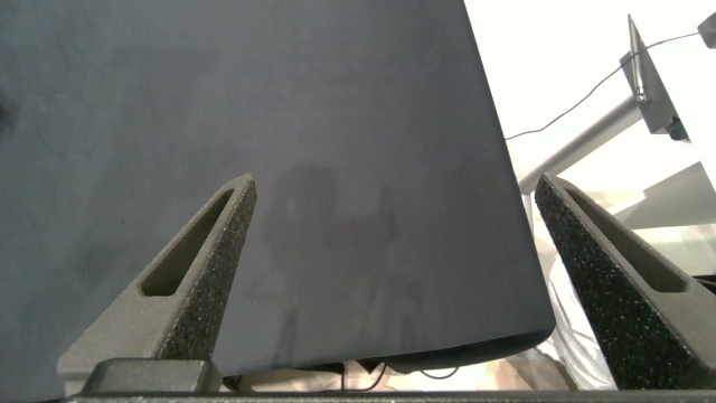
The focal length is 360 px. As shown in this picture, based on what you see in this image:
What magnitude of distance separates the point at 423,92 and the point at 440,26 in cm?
10.8

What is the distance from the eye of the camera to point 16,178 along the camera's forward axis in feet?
1.09

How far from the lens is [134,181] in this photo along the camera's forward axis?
0.34 metres

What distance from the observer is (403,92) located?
1.374 ft

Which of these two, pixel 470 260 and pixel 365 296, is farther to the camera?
pixel 470 260

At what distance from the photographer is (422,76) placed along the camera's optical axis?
16.92 inches

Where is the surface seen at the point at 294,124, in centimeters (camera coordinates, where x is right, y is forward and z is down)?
(-7.3, 38.7, -8.3)

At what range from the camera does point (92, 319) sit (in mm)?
298

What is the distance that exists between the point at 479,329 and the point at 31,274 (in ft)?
1.29

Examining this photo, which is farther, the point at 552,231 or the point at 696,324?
the point at 552,231

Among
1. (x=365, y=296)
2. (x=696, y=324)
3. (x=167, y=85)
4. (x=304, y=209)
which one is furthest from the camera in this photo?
(x=167, y=85)

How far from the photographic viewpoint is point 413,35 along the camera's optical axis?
450mm

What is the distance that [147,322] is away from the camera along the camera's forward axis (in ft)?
0.23

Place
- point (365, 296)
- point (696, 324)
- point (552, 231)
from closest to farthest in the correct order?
1. point (696, 324)
2. point (552, 231)
3. point (365, 296)

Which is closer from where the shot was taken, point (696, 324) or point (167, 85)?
point (696, 324)

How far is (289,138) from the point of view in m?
0.38

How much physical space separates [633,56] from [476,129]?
345 mm

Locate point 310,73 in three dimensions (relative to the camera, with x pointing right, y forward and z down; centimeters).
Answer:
(-6.0, 41.2, -14.6)

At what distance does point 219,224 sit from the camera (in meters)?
0.10

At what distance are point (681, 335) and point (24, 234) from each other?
0.43 metres

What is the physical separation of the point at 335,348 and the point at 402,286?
0.08m

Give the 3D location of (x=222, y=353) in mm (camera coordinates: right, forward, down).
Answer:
(-118, 303, 126)

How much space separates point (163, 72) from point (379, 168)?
0.25 metres
